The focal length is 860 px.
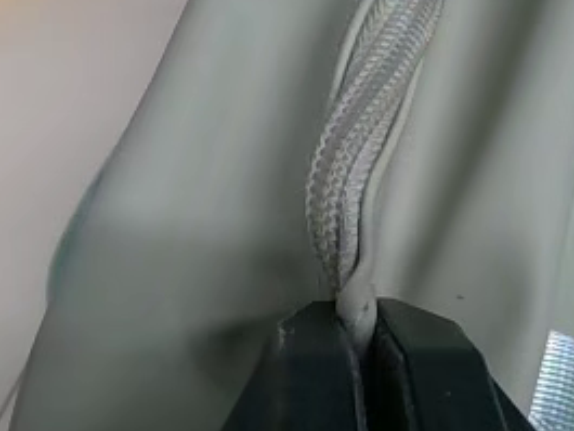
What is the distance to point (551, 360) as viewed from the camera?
0.111 meters

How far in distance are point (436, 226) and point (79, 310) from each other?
0.045 m

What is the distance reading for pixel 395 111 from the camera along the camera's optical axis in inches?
4.17

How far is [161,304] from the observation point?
10.4 centimetres

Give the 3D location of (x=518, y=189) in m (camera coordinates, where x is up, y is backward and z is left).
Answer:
(0.003, -0.106, -0.028)

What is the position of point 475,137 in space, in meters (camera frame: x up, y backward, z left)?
(0.010, -0.110, -0.024)

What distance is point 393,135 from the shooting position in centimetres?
10.4

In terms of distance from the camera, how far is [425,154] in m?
0.109

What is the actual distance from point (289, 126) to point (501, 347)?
0.039 meters

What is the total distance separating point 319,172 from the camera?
0.102 meters

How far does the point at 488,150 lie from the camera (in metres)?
0.109

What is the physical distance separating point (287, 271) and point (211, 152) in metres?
0.020

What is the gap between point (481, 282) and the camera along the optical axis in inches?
4.04

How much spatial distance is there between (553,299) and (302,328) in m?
0.037
